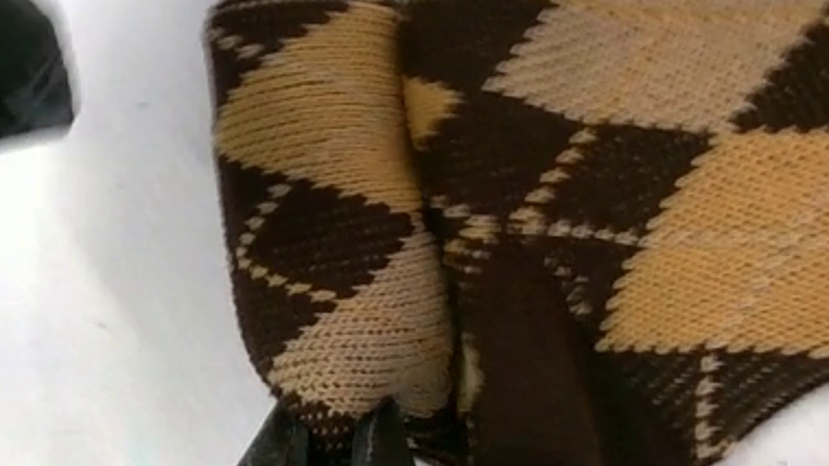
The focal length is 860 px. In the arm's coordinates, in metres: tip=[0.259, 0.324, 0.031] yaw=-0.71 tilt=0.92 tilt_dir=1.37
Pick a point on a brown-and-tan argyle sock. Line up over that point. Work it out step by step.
Brown-and-tan argyle sock: at (593, 197)
Spot straight below the gripper: (396, 396)
Error right in the image ≈ 0.043 m
Error up in the image ≈ 0.037 m
Image right, in the arm's axes = (cos(yaw), sin(yaw)) = (cos(-0.71), sin(-0.71)) = (0.758, -0.652)
Image up, in the arm's axes = (-sin(yaw), cos(yaw)) = (0.652, 0.758)
Move = error right * image right + error up * image up = 0.043 * (0.758, -0.652) + 0.037 * (0.652, 0.758) = (0.057, 0.000) m
New position = tip + move = (0.259, 0.324) + (0.057, 0.000) = (0.316, 0.324) m
Distance to move = sqrt(0.057^2 + 0.000^2) = 0.057 m
Already lined up (within 0.02 m)? 0.057 >= 0.02, so no
